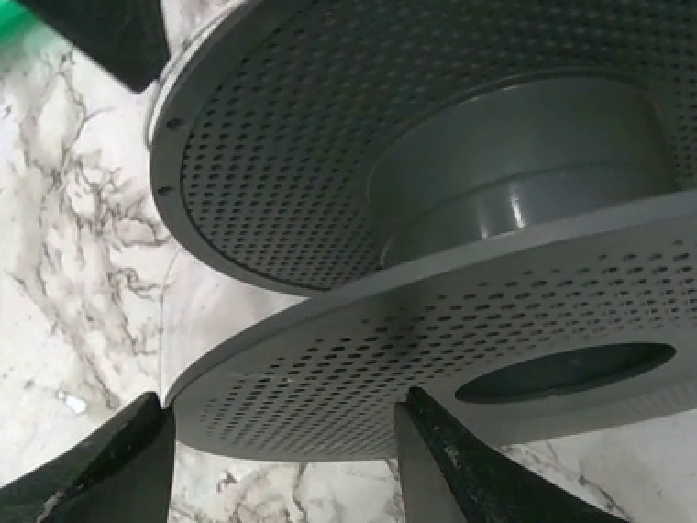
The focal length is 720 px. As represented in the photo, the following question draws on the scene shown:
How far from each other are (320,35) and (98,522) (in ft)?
0.330

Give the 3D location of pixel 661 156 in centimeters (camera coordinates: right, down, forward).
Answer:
(7.5, -2.5, 17.7)

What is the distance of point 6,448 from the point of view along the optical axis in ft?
1.092

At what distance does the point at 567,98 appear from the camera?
169mm

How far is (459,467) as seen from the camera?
0.320 feet

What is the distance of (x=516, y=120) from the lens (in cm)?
17.0

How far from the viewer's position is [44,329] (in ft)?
1.151

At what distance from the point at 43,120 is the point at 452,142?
30.2 cm

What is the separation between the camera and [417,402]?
13.1 centimetres

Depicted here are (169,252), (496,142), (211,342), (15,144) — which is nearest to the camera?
(496,142)

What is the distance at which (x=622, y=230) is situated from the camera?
0.103m

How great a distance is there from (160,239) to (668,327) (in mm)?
262

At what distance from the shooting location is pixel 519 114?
16.9 cm

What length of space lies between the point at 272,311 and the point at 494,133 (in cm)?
17.4

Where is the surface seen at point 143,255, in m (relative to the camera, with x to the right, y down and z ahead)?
(-0.101, -0.003, 0.351)

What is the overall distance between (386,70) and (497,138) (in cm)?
3.2

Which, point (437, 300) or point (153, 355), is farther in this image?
point (153, 355)

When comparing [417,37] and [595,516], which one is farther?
[417,37]

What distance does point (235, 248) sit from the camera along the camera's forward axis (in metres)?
0.222

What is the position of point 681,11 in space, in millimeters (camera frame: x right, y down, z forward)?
(69, -51, 155)

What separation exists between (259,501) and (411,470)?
0.192m

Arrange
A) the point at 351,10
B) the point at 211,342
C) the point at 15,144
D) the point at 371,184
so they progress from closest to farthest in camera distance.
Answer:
the point at 351,10 → the point at 371,184 → the point at 211,342 → the point at 15,144

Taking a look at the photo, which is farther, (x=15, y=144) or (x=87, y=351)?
(x=15, y=144)
